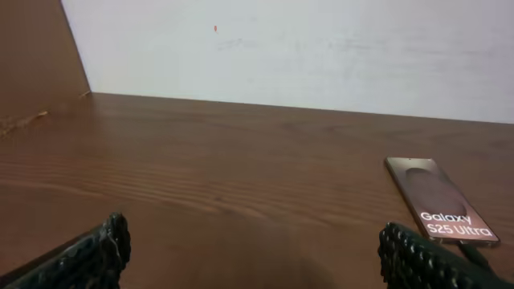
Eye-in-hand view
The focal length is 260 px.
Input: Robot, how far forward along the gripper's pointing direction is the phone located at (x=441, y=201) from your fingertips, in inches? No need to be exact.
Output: 8in.
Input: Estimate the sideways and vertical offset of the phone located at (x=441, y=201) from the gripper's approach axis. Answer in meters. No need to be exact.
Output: 0.24m to the right, then 0.14m down.
